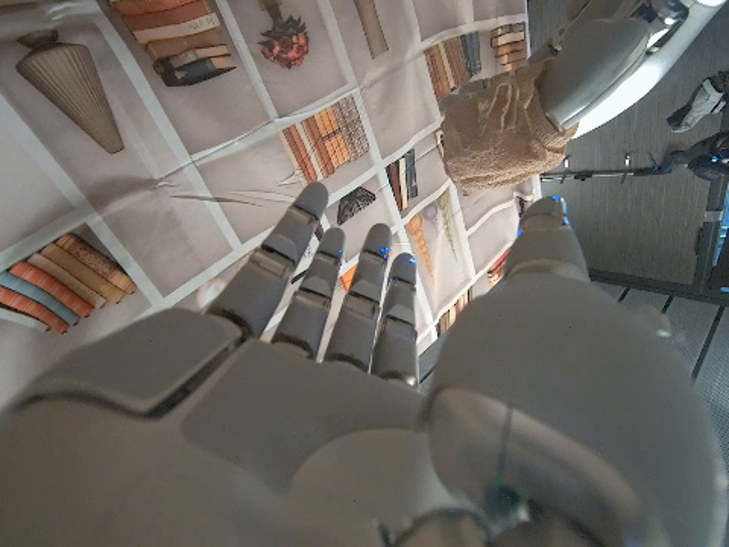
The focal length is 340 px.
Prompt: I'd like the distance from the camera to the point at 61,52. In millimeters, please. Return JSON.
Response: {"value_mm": 441}

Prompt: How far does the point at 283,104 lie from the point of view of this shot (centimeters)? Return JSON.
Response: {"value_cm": 62.5}

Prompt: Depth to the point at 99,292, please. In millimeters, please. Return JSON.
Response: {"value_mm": 504}

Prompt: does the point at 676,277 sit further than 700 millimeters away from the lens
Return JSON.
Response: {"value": true}

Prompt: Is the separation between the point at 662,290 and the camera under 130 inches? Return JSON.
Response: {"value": true}

